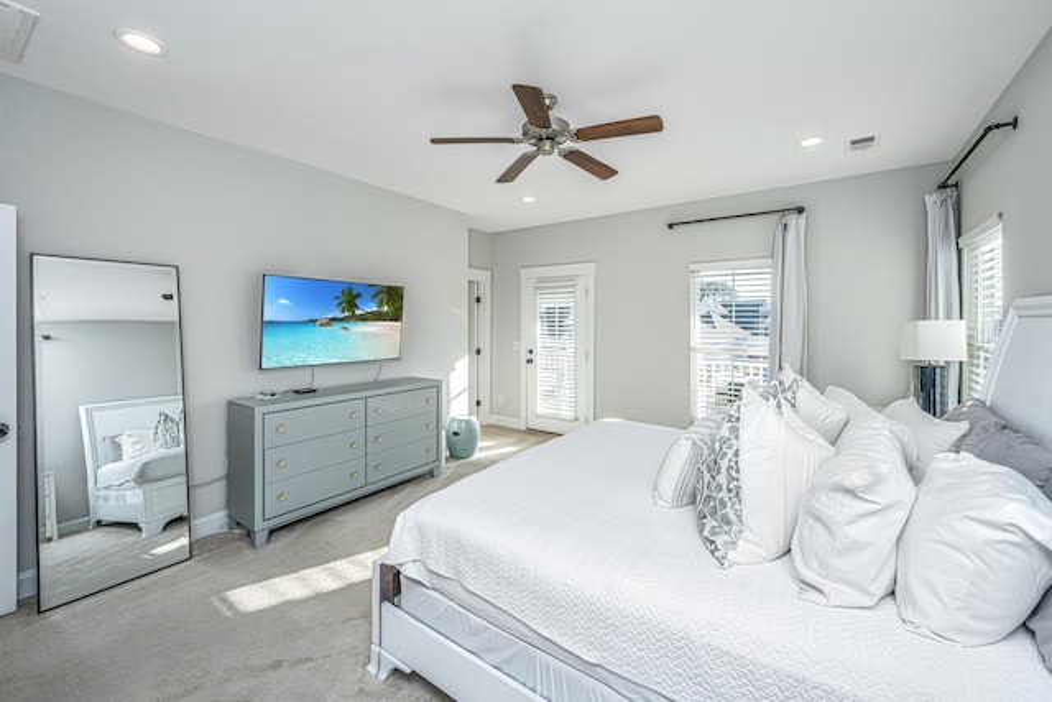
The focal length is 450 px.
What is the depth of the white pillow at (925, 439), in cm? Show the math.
Endpoints: (912, 472), (967, 422)
Physical span ≈ 26.8 cm
Apparent span = √((967 - 912)² + (472 - 422)²) = 74 px
Depth = focal length × physical span / apparent span = 450 × 26.8 / 74 = 163.0 cm
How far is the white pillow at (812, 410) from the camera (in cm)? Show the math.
Endpoints: (777, 376), (844, 426)
Physical span ≈ 36.4 cm
Apparent span = √((844 - 777)² + (426 - 376)²) = 84 px
Depth = focal length × physical span / apparent span = 450 × 36.4 / 84 = 195.0 cm
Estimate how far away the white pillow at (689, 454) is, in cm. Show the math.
Endpoints: (708, 415), (675, 508)
Physical span ≈ 38.5 cm
Apparent span = √((708 - 675)² + (508 - 415)²) = 99 px
Depth = focal length × physical span / apparent span = 450 × 38.5 / 99 = 175.0 cm
